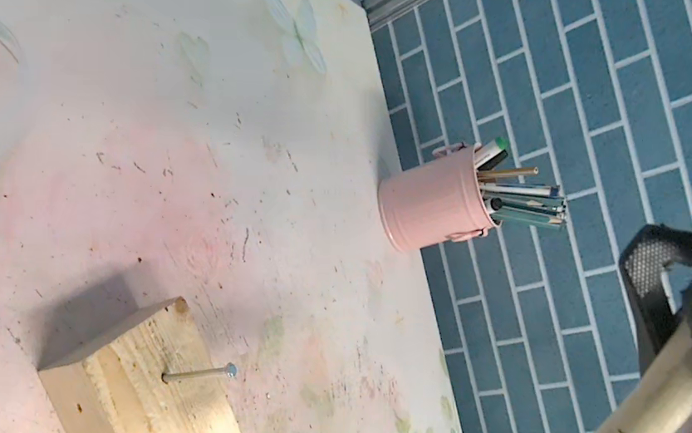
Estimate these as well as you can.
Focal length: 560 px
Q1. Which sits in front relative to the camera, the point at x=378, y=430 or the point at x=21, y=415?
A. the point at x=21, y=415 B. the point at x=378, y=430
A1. A

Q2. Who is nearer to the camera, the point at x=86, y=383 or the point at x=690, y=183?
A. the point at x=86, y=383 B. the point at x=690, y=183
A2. A

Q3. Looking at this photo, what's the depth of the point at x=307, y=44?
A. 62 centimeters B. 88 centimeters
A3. A

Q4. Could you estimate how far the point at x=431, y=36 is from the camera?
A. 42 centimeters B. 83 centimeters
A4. B

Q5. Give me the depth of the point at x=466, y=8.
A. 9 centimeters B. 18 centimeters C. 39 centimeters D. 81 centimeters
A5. D

